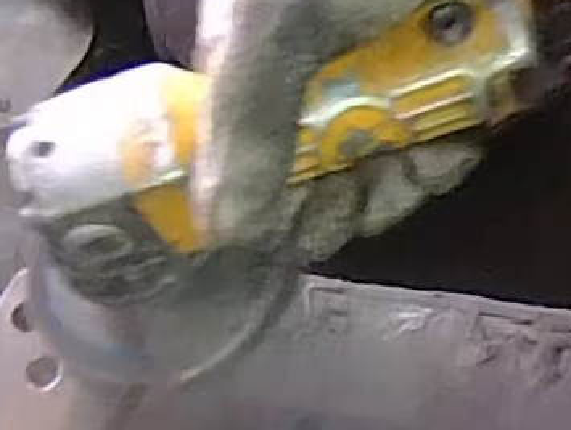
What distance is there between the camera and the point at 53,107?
1.031 feet

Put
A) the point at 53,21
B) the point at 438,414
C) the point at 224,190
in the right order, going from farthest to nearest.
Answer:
the point at 53,21
the point at 438,414
the point at 224,190

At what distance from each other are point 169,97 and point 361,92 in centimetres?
5.8

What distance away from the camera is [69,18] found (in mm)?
660

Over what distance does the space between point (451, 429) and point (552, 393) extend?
0.143 ft

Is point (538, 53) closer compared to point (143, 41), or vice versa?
point (538, 53)

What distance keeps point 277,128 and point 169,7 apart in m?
0.356

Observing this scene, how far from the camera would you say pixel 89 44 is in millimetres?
657

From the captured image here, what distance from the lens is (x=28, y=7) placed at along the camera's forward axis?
2.157 ft

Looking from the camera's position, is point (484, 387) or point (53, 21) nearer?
point (484, 387)

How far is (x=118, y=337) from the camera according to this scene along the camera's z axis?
1.160ft

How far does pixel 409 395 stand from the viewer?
393 millimetres

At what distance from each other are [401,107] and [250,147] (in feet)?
0.157

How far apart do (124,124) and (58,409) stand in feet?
0.386

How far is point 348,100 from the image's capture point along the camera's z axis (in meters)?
0.292

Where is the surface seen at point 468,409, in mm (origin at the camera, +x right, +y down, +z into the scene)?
(72, 77, 387)

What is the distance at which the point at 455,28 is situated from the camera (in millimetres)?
292

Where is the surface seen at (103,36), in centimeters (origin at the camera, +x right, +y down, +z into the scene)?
(-11.9, -11.7, 66.1)

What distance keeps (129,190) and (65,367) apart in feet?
0.329

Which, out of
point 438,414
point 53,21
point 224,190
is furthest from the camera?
point 53,21

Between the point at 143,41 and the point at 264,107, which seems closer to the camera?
the point at 264,107

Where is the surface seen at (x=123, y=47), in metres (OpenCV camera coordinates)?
(-0.107, -0.110, 0.662)

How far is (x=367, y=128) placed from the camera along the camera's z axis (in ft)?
0.974
